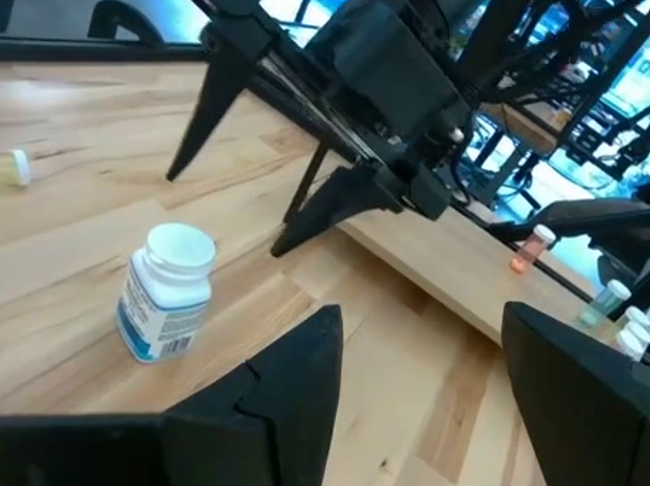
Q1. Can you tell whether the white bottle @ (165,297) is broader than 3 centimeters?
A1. Yes.

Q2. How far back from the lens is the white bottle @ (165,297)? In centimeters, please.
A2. 26.7 centimeters, roughly.

